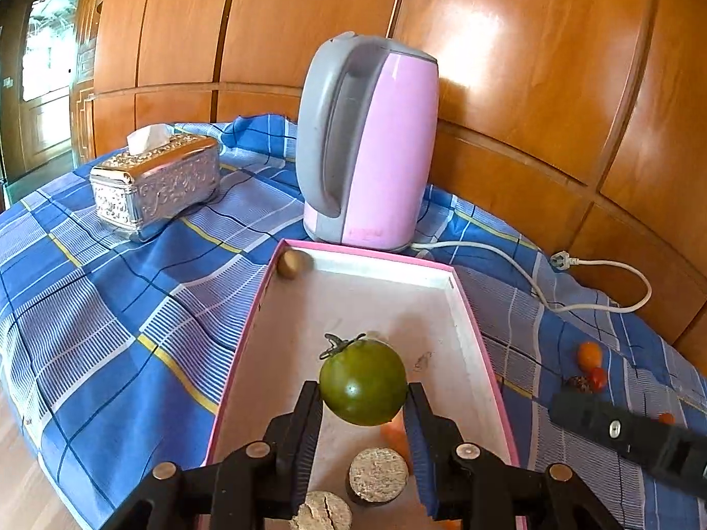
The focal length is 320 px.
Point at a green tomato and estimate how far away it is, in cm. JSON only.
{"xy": [362, 377], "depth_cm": 10.3}
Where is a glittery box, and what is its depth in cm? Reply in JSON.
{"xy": [140, 192], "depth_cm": 27.8}
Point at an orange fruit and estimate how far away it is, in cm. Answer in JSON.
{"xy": [590, 354], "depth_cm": 29.7}
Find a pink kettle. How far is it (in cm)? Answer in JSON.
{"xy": [368, 111], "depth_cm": 24.9}
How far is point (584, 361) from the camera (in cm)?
30.0
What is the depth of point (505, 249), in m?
0.465
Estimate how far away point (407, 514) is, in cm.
16.2
